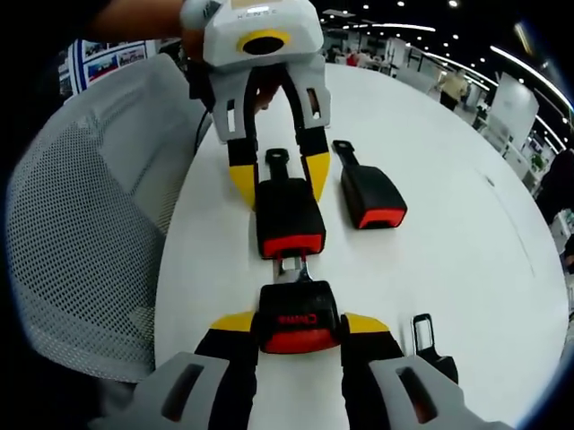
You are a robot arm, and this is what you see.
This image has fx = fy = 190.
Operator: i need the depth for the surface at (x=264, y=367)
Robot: 106 mm
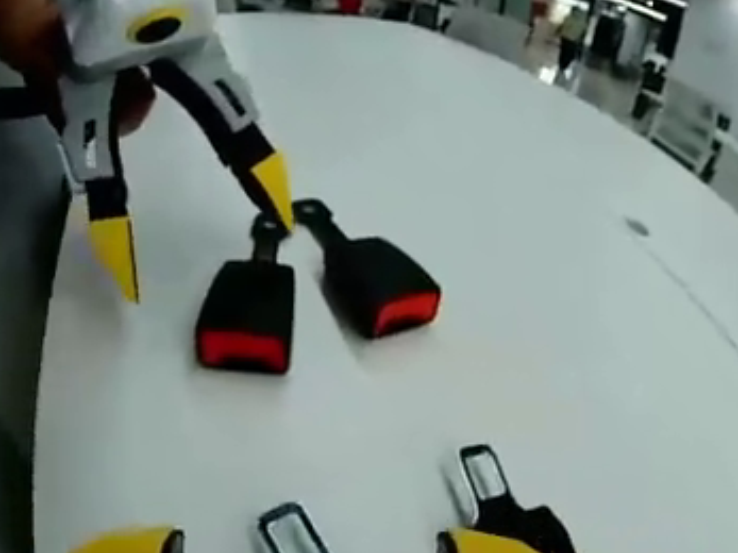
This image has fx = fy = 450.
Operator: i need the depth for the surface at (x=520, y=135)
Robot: 683 mm
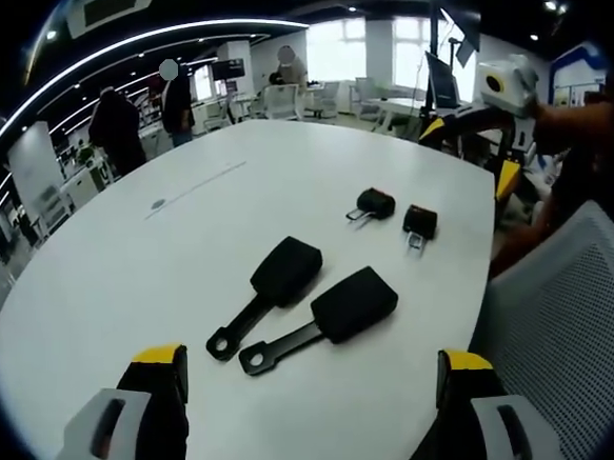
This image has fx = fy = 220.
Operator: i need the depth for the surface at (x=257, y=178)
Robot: 452 mm
